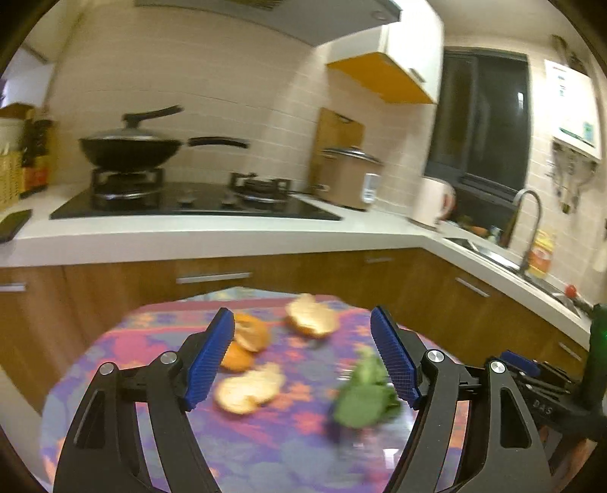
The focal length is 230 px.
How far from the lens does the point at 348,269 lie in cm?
65.0

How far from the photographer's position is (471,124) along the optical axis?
41.09 inches

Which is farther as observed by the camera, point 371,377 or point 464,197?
point 464,197

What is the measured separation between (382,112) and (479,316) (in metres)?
1.26

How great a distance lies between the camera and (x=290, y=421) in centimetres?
20.6

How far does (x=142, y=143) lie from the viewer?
393mm

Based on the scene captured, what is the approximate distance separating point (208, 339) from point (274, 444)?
18.6 cm

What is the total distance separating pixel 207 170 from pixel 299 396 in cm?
88.2

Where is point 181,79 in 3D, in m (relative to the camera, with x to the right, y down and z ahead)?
(-0.466, -0.656, 0.621)

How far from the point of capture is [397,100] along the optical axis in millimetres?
1130

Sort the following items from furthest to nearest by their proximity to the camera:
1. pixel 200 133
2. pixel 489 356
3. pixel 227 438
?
pixel 200 133 > pixel 489 356 > pixel 227 438

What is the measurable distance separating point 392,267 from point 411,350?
0.77m

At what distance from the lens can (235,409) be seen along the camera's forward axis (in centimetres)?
19.3

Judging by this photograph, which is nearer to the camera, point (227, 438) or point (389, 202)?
point (227, 438)

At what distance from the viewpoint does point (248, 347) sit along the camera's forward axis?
0.27 metres

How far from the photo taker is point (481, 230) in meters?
1.08

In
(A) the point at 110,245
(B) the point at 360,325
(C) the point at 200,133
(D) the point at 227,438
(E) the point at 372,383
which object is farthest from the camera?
(C) the point at 200,133

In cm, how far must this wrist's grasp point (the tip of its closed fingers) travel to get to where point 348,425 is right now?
14.6

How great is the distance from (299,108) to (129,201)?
858 millimetres

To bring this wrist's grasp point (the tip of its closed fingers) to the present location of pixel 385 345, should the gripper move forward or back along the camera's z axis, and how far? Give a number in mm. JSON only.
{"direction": "back", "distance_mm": 37}

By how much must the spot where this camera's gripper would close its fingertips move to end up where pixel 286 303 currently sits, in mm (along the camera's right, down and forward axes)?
(-30, 61, 285)

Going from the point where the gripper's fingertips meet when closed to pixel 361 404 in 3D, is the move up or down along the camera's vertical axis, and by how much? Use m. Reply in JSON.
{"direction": "down", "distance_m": 0.121}

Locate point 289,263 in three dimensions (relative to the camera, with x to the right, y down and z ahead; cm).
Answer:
(-3.2, 2.8, 51.8)

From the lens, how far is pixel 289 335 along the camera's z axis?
34.3 cm

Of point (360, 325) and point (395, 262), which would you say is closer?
point (360, 325)

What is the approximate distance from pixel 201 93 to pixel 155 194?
0.51 meters

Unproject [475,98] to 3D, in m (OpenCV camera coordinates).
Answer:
(1.140, -1.016, 0.968)
